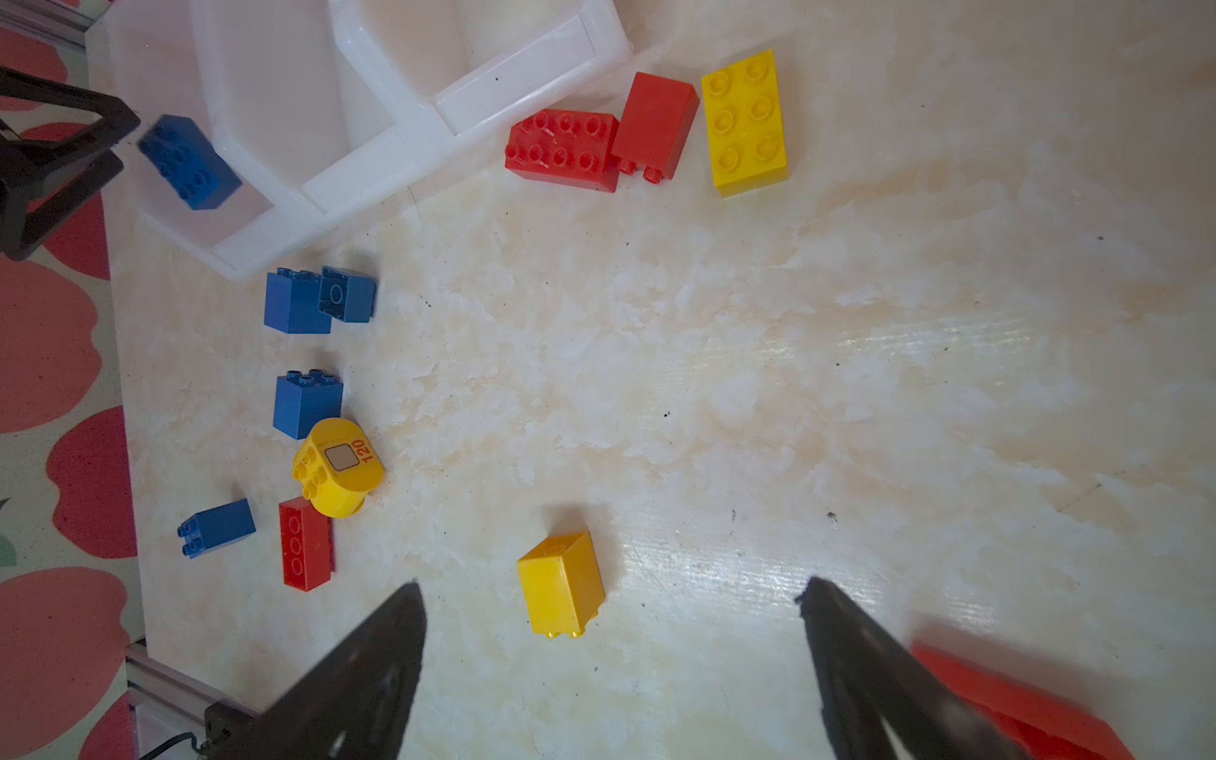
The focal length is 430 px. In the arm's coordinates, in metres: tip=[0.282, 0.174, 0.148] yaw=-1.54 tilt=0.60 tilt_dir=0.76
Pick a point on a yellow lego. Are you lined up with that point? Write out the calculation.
Yellow lego: pixel (749, 162)
Spot straight below the gripper: (722, 467)
Offset right in the picture ≈ 0.014 m
Offset up in the picture ≈ 0.136 m
Picture right, in the arm's axes = (cos(yaw), sin(yaw)) = (cos(-1.54), sin(-1.54)) = (0.031, -1.000)
Picture up, in the arm's axes = (-sin(yaw), cos(yaw)) = (1.000, 0.031)
Move = offset right × picture right + offset up × picture up = 0.014 × (0.031, -1.000) + 0.136 × (1.000, 0.031) = (0.136, -0.010) m
Goal = tip + move = (0.282, 0.174) + (0.136, -0.010) = (0.418, 0.164) m
Length of the move = √(0.136² + (-0.010)²) = 0.136 m
Lined up (within 0.02 m)? 0.136 ≥ 0.02, so no
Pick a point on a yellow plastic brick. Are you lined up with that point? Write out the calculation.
Yellow plastic brick: pixel (335, 468)
Spot straight below the gripper: (722, 467)
Offset right in the picture ≈ -0.263 m
Offset up in the picture ≈ -0.022 m
Picture right, in the arm's axes = (cos(yaw), sin(yaw)) = (cos(-1.54), sin(-1.54)) = (0.031, -1.000)
Picture up, in the arm's axes = (-sin(yaw), cos(yaw)) = (1.000, 0.031)
Move = offset right × picture right + offset up × picture up = -0.263 × (0.031, -1.000) + (-0.022) × (1.000, 0.031) = (-0.030, 0.262) m
Goal = tip + move = (0.282, 0.174) + (-0.030, 0.262) = (0.252, 0.436) m
Length of the move = √((-0.030)² + 0.262²) = 0.264 m
Lined up (within 0.02 m)? 0.264 ≥ 0.02, so no
